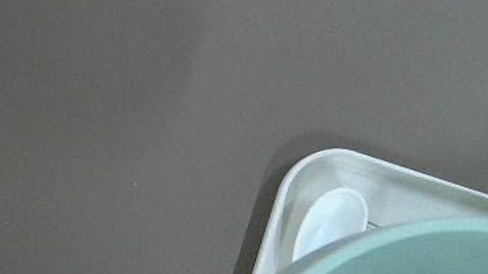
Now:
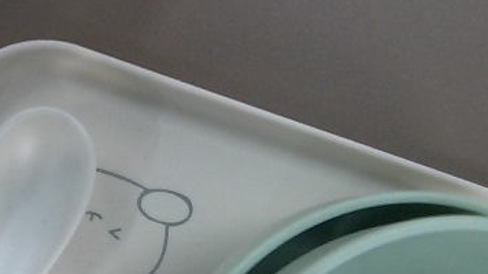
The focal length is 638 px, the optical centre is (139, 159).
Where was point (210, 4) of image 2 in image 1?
[419, 121]
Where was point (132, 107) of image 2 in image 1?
[377, 181]
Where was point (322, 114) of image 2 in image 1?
[481, 182]
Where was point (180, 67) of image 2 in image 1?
[402, 157]
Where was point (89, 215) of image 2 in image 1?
hidden
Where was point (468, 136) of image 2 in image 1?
out of view
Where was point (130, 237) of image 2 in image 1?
hidden
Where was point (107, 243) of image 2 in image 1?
hidden
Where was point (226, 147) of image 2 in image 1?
[429, 203]
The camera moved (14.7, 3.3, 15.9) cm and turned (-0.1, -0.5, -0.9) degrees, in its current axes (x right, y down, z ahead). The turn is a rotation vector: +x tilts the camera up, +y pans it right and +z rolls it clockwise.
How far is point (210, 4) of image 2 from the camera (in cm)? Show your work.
Match in image 1: (419, 121)
Lens distortion: small
Without the rotation = (419, 121) rotated by (0.1, 0.5, 0.9) degrees = (426, 124)
Parallax in x = 426 - 210 = 216 px
Pixels from centre = 426 - 139 = 287 px
Depth = (focal length * move right - pixels from centre * move ahead) / parallax = (638 * 14.7 - 287 * 15.9) / 216 = (9378.6 - 4563.3) / 216 = 4815.3 / 216 = 22.3 cm
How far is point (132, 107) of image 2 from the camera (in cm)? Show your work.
Match in image 1: (377, 181)
Lens distortion: small
Without the rotation = (377, 181) rotated by (0.1, 0.5, 0.9) degrees = (383, 184)
Parallax in x = 383 - 132 = 251 px
Pixels from centre = 383 - 139 = 244 px
Depth = (focal length * move right - pixels from centre * move ahead) / parallax = (638 * 14.7 - 244 * 15.9) / 251 = (9378.6 - 3879.6) / 251 = 5499 / 251 = 21.9 cm
